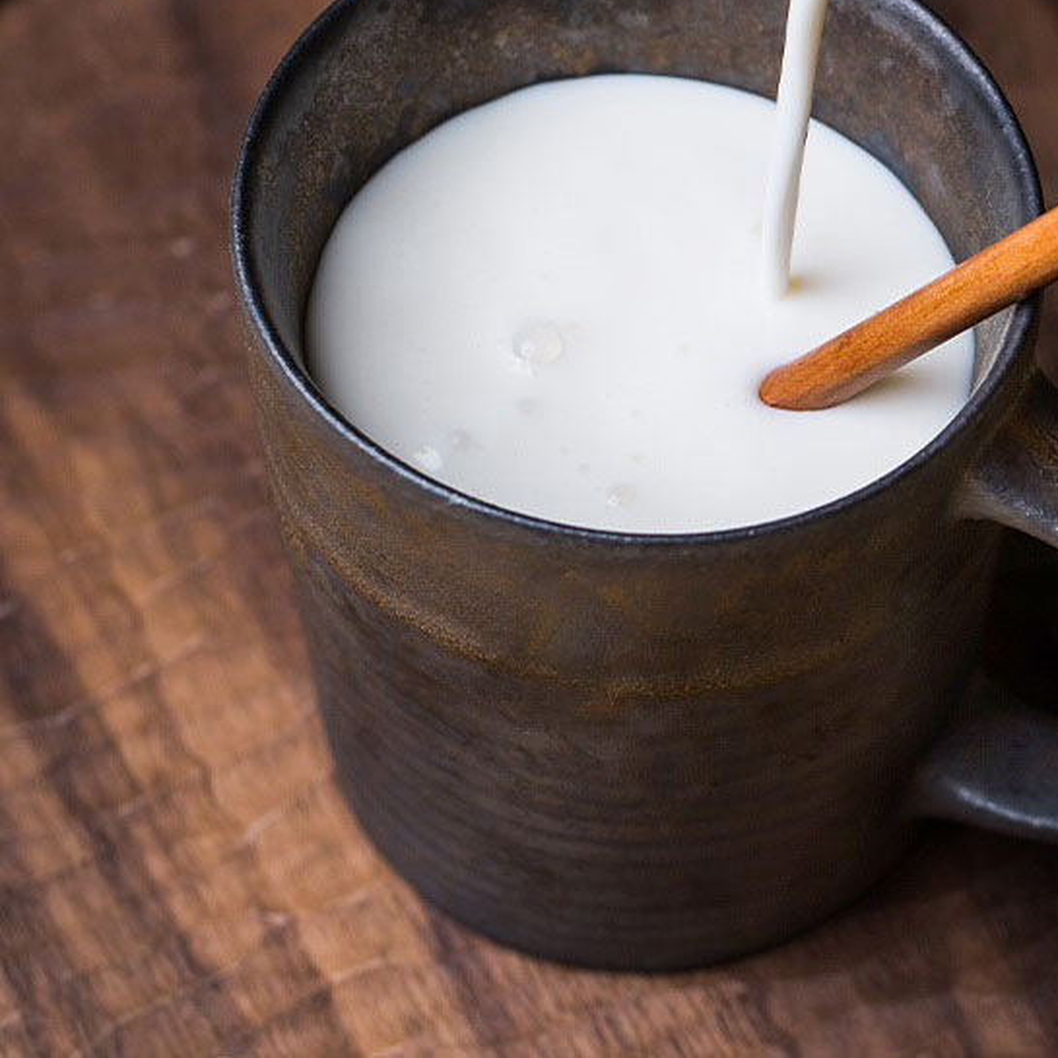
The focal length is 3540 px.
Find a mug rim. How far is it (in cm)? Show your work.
Position in the image: (527, 521)
Edges: (230, 195), (1033, 299)
Size in the image = √((1033 - 230)² + (299 - 195)²) = 810 px
Physical size ≈ 8.5 cm
Distance = focal length · physical size / size in the image = 3540 · 8.5 / 810 = 37.1 cm
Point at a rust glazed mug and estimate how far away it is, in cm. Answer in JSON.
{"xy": [723, 639], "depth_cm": 37.0}
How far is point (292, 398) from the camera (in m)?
0.366
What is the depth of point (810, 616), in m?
0.371
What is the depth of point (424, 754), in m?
0.405
